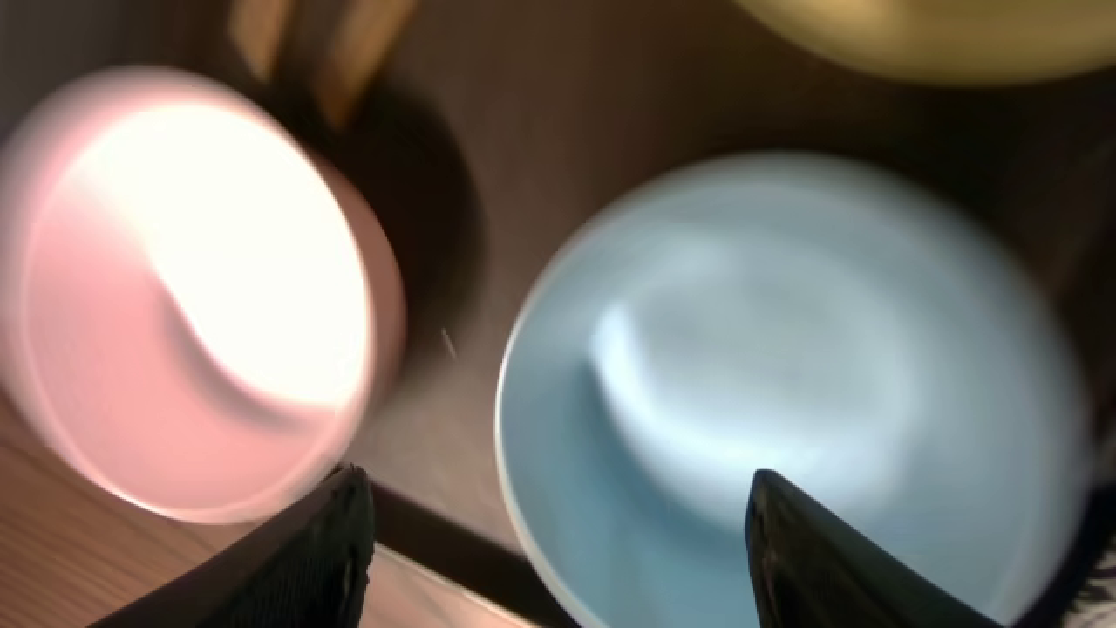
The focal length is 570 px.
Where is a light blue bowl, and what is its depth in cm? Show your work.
Location: (787, 349)
Edges: (497, 390), (1083, 390)
Apparent span = 1083 − 497 = 586 px
Real span ≈ 16.9 cm
Distance from the camera = focal length × real span / apparent span = 570 × 16.9 / 586 = 16.4 cm
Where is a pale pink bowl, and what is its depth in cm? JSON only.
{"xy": [192, 299], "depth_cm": 21.0}
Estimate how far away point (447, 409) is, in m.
0.20
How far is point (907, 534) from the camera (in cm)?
17.1
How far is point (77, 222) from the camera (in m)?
0.17
